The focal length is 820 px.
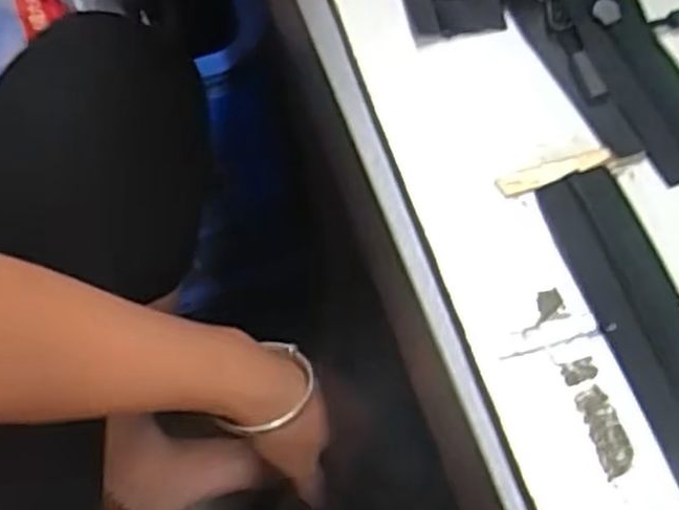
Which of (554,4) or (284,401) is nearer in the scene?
(554,4)

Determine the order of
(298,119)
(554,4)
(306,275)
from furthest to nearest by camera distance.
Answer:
1. (306,275)
2. (298,119)
3. (554,4)

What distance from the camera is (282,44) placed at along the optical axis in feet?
1.89

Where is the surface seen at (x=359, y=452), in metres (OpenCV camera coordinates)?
(0.021, 0.204, 0.847)

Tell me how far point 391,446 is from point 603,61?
0.57 metres

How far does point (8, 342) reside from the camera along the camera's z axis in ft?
1.15

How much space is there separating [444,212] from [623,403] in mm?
99

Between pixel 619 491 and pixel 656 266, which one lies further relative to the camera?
pixel 656 266

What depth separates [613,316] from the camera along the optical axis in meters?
0.30

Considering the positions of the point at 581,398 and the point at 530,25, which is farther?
the point at 530,25

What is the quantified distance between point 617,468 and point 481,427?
0.05m

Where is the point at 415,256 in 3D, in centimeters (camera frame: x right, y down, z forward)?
(3.0, 0.0, 32.7)

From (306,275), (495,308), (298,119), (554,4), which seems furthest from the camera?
(306,275)

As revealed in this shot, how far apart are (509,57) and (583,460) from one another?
0.17 metres

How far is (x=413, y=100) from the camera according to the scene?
13.94 inches

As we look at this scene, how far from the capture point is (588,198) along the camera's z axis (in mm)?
321

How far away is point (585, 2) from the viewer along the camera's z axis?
356 millimetres

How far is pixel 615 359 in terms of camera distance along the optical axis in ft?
0.95

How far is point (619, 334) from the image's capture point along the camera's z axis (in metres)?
0.29

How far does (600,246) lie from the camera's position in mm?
311

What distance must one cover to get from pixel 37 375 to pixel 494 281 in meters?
0.20

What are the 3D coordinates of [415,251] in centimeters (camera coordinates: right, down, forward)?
(3.0, -0.1, 32.7)

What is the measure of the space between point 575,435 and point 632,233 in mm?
84
